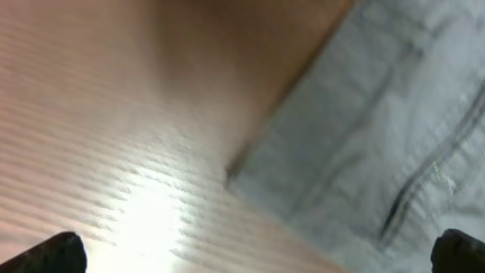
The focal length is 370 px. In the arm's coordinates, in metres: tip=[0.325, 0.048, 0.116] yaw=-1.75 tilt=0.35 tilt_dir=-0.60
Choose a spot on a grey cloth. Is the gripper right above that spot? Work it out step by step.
Grey cloth: pixel (440, 132)
Spot straight below the gripper: (226, 148)
Offset right in the picture ≈ 0.140 m
Offset up in the picture ≈ 0.008 m
Picture right, in the arm's axes = (cos(yaw), sin(yaw)) = (cos(-1.75), sin(-1.75)) = (-0.178, -0.984)
Picture up, in the arm's axes = (-sin(yaw), cos(yaw)) = (0.984, -0.178)
Move = offset right * picture right + offset up * picture up = 0.140 * (-0.178, -0.984) + 0.008 * (0.984, -0.178) = (-0.017, -0.139) m
Goal = tip + move = (0.325, 0.048) + (-0.017, -0.139) = (0.308, -0.091) m
Distance to move = sqrt((-0.017)^2 + (-0.139)^2) = 0.140 m
Lined up (within 0.02 m)? 0.140 >= 0.02, so no
